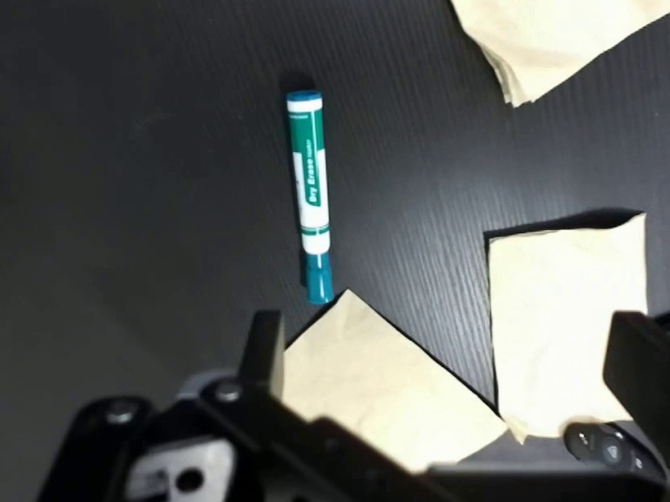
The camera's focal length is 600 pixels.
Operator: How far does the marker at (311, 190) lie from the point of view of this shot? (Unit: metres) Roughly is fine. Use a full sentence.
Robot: The distance between the lens and the marker at (311, 190) is 0.36 m.
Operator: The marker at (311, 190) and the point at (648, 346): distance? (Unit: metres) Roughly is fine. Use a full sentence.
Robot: The 3D distance between the marker at (311, 190) and the point at (648, 346) comes to 0.24 m.
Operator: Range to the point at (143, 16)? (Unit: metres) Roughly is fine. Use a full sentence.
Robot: From where the picture was taken, the point at (143, 16) is about 0.33 m away.
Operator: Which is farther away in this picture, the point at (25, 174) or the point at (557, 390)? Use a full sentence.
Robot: Of the point at (25, 174) and the point at (557, 390), the more distant from the viewpoint is the point at (557, 390).
